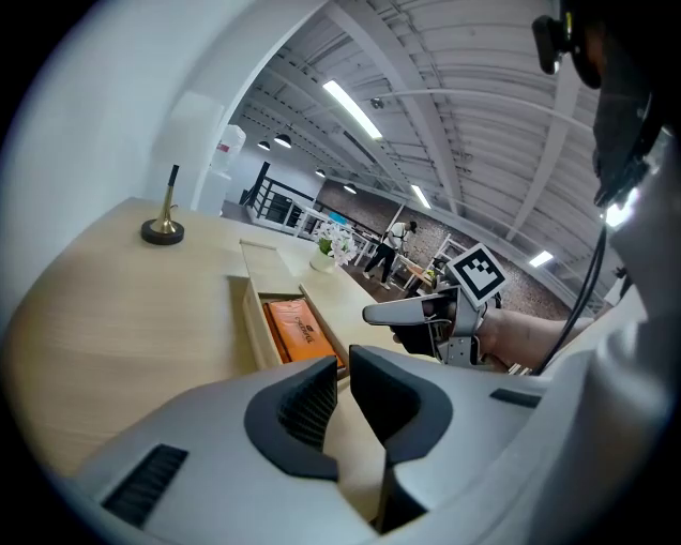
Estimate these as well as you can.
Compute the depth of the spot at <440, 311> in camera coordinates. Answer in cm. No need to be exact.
18 centimetres
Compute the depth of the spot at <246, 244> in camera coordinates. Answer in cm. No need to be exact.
40 centimetres
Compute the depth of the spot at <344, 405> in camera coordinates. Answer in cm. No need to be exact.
24 centimetres
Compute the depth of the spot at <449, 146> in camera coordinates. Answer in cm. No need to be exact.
188 centimetres
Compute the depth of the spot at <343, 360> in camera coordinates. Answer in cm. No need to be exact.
24 centimetres
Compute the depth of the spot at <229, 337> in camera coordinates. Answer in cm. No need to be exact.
24 centimetres
